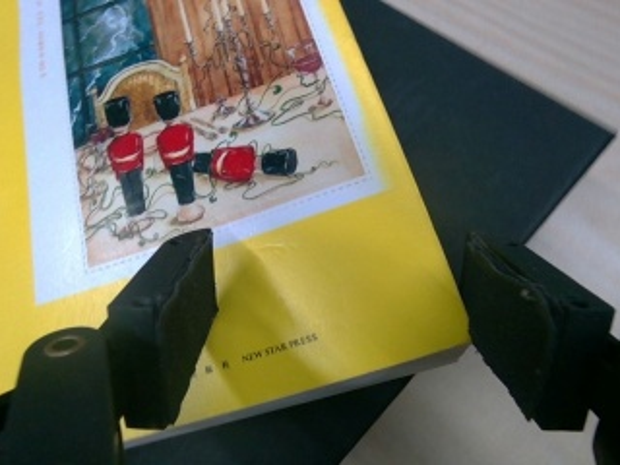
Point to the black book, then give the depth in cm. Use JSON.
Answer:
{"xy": [475, 126], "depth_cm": 12.8}

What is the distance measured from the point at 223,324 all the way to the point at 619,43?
19.7 cm

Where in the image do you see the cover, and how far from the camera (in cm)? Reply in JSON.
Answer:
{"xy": [318, 291], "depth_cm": 10.1}

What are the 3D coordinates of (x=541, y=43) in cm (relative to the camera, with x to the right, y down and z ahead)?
(9.9, -8.1, 18.1)

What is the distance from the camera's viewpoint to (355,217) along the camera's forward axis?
0.107 m

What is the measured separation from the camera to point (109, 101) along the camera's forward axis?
0.157m

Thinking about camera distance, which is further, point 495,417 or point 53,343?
point 495,417

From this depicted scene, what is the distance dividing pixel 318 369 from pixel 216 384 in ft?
0.080

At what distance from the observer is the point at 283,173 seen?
0.394ft

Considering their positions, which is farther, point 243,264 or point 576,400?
point 243,264

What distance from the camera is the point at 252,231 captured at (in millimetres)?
114

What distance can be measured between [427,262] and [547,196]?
47 mm

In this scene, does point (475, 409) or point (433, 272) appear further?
point (475, 409)

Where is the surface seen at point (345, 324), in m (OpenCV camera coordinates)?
(0.008, 0.021, 0.097)

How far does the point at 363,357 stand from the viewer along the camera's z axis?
94 mm

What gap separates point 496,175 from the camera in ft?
0.401

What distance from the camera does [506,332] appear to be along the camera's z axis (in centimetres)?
7.9

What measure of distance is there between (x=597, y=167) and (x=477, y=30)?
0.078 meters

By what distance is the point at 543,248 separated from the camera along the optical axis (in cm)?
15.4
